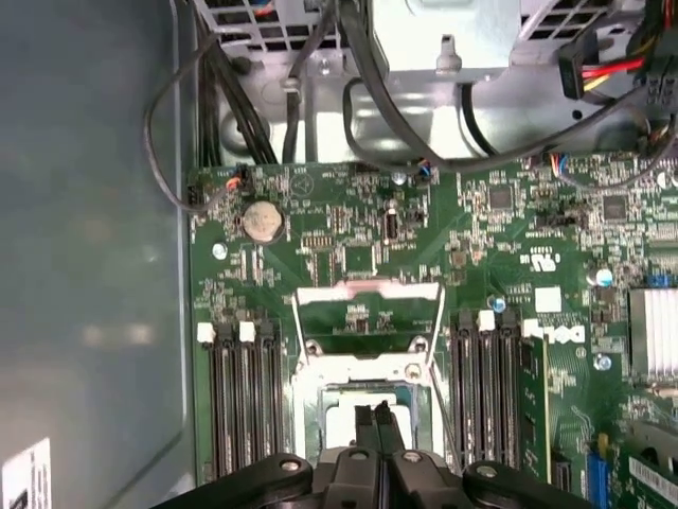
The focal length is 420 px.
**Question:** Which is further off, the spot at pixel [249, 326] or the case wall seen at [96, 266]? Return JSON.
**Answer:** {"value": "spot at pixel [249, 326]"}

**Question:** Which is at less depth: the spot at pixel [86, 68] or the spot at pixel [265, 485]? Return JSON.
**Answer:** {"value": "spot at pixel [265, 485]"}

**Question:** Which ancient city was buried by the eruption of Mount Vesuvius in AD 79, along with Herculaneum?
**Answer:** Pompeii

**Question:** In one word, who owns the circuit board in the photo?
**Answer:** Unknown

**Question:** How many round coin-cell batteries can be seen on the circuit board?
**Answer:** One

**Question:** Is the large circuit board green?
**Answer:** Yes, it's green

